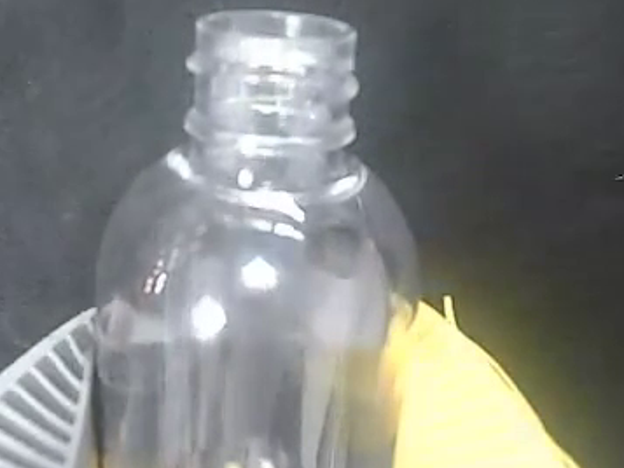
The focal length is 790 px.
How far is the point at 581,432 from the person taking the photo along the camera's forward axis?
0.612ft

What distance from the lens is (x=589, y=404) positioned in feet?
0.606

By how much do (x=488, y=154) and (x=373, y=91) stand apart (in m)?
0.028

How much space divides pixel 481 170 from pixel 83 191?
0.285ft

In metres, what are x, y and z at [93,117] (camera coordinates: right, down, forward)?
(-0.048, -0.025, 0.169)

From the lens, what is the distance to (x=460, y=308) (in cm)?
18.0

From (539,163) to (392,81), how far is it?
0.116 feet

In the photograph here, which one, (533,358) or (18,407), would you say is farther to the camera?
(533,358)

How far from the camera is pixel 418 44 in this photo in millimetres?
165

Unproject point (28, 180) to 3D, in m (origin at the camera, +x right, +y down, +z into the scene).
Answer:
(-0.063, -0.012, 0.174)

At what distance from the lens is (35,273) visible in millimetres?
180

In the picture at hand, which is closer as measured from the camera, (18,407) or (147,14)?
(18,407)

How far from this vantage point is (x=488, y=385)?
0.112 meters

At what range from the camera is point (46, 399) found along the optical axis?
0.104 m

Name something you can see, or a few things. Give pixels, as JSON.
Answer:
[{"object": "open bottle", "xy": [257, 241]}]

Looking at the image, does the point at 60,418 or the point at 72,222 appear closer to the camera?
the point at 60,418

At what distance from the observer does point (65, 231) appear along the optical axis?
6.97 inches

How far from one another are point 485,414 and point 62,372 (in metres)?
0.058
